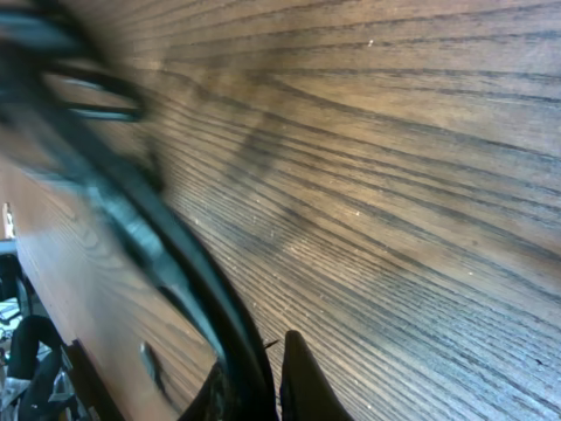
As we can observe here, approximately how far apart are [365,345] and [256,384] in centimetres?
8.8

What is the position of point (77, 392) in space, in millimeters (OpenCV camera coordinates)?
(-234, 210, 433)

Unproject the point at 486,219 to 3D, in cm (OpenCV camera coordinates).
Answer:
(5.6, 0.2, 10.3)

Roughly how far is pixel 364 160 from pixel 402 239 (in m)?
0.03

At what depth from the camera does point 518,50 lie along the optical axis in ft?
0.30

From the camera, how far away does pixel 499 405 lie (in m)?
0.11

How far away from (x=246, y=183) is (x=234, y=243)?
35 millimetres

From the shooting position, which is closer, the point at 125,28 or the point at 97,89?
the point at 125,28

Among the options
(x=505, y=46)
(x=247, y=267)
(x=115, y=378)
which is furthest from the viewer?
(x=115, y=378)

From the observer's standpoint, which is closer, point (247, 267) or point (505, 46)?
point (505, 46)

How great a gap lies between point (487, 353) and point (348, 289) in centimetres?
5.0

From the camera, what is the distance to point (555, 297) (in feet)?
0.31

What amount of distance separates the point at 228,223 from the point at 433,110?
117mm

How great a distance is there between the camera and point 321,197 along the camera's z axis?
0.14m

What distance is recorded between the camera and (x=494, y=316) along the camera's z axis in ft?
0.35

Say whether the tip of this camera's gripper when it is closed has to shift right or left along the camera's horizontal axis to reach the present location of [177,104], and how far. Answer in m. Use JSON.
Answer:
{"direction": "left", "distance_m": 0.057}

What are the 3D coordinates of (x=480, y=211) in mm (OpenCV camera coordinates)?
(55, 0, 104)

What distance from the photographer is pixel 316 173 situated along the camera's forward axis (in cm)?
14.6

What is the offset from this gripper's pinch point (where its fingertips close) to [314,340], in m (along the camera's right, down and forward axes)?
(0.015, 0.021, 0.068)

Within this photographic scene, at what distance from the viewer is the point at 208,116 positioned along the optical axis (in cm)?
19.1

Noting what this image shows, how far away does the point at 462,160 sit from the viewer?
105 millimetres

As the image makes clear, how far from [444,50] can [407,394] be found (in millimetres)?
113

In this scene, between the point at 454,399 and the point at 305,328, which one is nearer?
the point at 454,399

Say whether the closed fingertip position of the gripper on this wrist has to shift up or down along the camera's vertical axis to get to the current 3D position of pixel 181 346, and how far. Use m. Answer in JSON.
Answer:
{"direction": "down", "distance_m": 0.061}

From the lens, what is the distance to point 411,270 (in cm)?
12.3

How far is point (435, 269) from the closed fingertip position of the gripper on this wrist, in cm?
5.5

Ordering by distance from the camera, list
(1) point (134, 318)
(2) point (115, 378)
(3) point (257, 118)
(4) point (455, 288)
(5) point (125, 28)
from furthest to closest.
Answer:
(2) point (115, 378) → (1) point (134, 318) → (5) point (125, 28) → (3) point (257, 118) → (4) point (455, 288)
